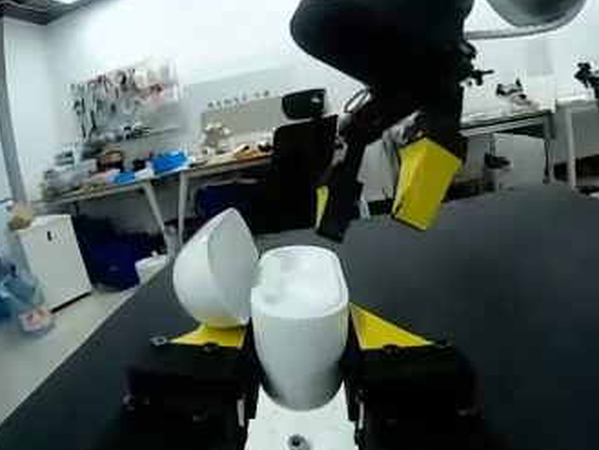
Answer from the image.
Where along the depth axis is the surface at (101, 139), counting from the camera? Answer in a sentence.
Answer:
The surface at (101, 139) has a depth from the camera of 318 centimetres.
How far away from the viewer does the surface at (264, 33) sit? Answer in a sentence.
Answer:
The distance from the camera to the surface at (264, 33) is 284 centimetres.
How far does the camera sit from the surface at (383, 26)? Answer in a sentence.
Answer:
From where the picture was taken, the surface at (383, 26) is about 20 centimetres away.
